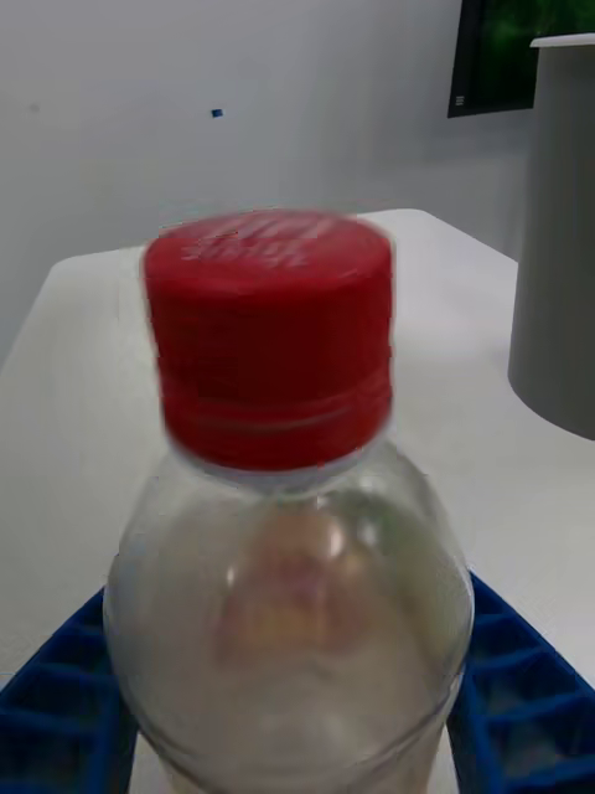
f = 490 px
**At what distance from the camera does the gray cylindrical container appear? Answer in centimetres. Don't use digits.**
thirty-three centimetres

